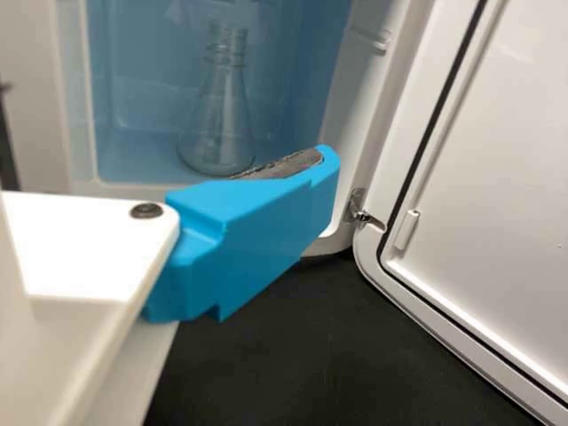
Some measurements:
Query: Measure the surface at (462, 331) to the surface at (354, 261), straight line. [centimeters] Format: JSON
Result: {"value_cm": 10.7}
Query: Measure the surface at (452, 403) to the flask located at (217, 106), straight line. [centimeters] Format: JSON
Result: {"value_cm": 37.2}
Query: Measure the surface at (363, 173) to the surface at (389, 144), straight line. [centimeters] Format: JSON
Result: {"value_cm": 3.2}
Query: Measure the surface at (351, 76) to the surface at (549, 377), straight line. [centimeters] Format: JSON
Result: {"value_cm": 24.9}
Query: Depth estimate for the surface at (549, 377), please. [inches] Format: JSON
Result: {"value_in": 9.3}
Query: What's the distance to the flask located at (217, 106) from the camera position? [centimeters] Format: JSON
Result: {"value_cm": 45.8}
